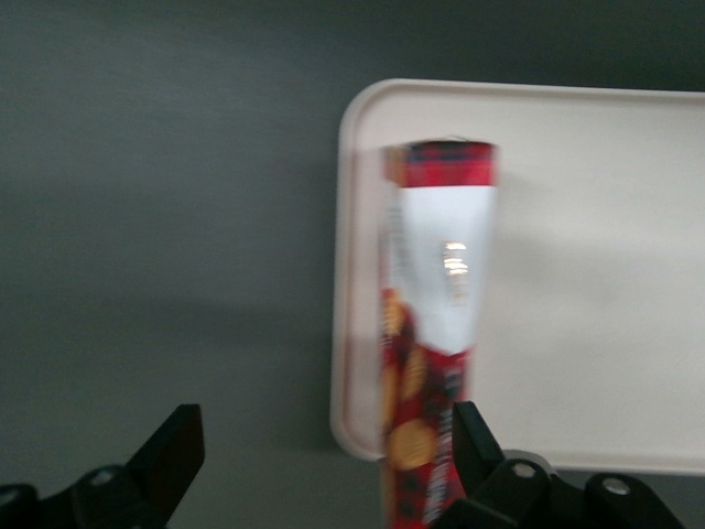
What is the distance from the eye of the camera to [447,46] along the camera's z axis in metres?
0.265

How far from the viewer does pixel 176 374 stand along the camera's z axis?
322mm

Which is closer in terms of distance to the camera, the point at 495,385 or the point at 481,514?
the point at 481,514

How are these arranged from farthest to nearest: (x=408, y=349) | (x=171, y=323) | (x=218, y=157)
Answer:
(x=171, y=323), (x=218, y=157), (x=408, y=349)

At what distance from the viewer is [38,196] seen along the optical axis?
0.291m

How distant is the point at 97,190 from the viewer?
29.0 cm

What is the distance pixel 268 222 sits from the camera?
0.293 m

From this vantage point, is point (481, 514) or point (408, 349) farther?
point (408, 349)

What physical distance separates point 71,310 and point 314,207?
196mm

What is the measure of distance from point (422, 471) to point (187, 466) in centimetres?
13.5

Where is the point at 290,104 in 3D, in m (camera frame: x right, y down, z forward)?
(-0.042, -0.107, 0.275)

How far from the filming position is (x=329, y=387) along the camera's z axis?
322 millimetres

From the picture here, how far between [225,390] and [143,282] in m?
0.100

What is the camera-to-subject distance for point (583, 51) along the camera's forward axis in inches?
10.39

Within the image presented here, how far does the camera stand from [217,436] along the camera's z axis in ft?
1.099

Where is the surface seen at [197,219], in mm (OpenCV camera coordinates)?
(-109, -35, 294)

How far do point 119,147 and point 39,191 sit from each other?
0.217 ft
